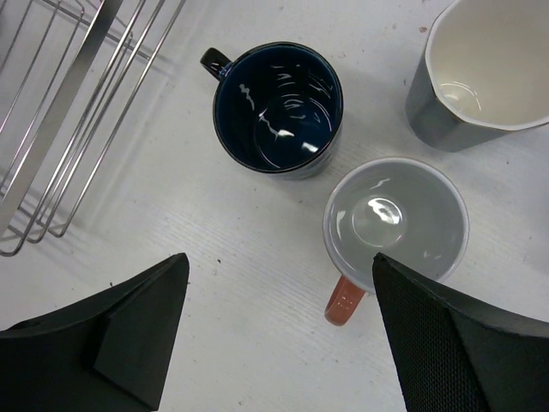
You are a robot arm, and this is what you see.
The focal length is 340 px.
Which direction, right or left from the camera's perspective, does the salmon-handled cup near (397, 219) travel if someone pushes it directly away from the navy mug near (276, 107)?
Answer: right
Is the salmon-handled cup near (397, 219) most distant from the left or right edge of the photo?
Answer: left
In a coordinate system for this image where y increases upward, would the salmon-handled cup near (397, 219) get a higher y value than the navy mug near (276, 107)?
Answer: no
